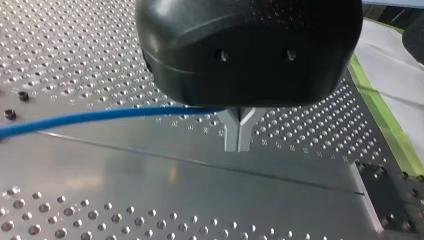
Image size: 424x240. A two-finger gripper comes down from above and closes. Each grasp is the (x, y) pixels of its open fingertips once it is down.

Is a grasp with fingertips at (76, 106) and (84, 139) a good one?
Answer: No

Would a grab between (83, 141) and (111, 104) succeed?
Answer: Yes

